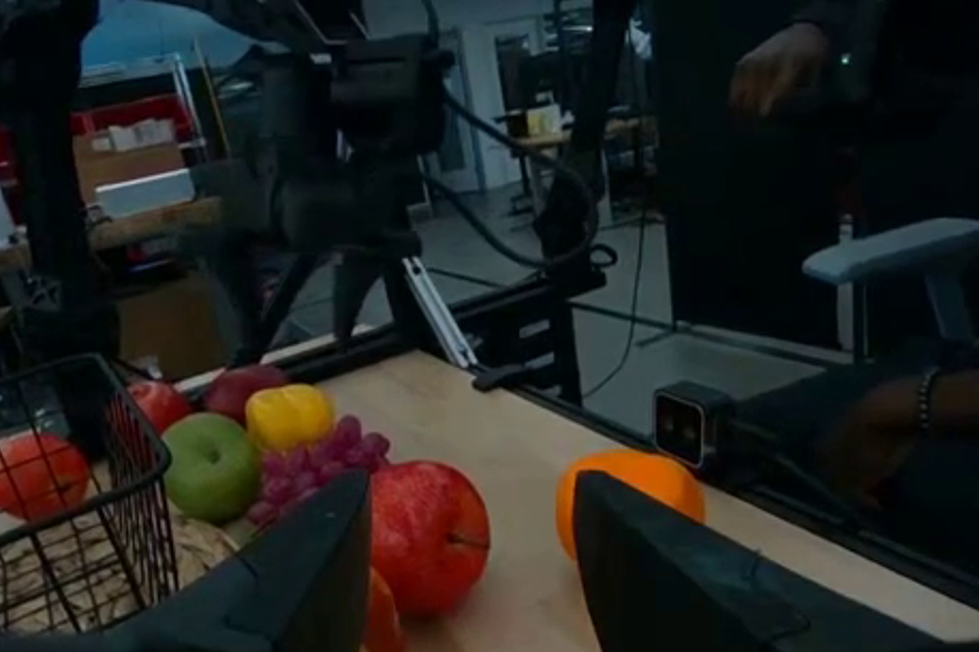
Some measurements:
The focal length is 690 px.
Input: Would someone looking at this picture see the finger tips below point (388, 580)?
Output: no
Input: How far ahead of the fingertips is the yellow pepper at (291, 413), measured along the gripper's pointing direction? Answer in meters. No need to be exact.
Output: 0.41 m
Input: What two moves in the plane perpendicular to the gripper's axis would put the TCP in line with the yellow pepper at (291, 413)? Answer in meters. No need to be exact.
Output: 0.11 m to the left and 0.15 m down
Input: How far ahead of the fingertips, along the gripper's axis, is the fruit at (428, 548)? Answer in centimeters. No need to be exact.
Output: 21 cm
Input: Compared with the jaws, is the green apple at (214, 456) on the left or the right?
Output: left
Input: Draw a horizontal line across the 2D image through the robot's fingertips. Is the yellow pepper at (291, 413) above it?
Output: yes
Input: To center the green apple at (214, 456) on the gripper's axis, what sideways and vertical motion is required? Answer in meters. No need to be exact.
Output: 0.16 m to the left and 0.17 m down
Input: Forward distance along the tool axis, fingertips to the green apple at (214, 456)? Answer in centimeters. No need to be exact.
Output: 36 cm
